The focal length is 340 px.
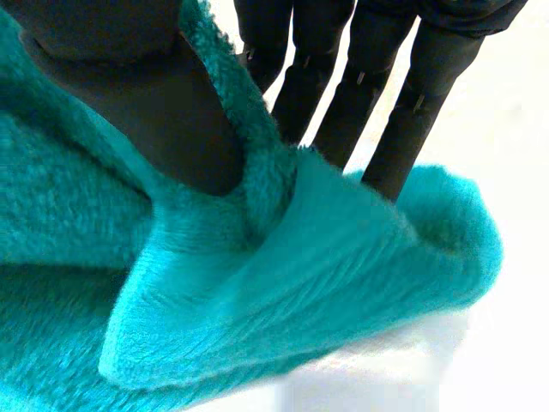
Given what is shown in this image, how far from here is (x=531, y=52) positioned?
423 mm

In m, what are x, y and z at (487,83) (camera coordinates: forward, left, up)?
(0.455, -0.294, 0.162)

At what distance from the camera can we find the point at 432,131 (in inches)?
19.92

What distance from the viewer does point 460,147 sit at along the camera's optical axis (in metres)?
0.49

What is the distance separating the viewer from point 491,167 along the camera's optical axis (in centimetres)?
48.1

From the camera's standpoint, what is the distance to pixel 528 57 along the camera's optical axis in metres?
0.43

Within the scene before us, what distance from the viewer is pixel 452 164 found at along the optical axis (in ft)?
1.65

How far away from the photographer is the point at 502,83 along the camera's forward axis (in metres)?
0.45

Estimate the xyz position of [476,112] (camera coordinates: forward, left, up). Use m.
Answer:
(0.471, -0.288, 0.128)

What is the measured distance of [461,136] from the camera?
0.49m

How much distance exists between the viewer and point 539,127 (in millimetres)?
442

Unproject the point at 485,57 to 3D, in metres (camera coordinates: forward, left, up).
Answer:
(0.448, -0.286, 0.195)
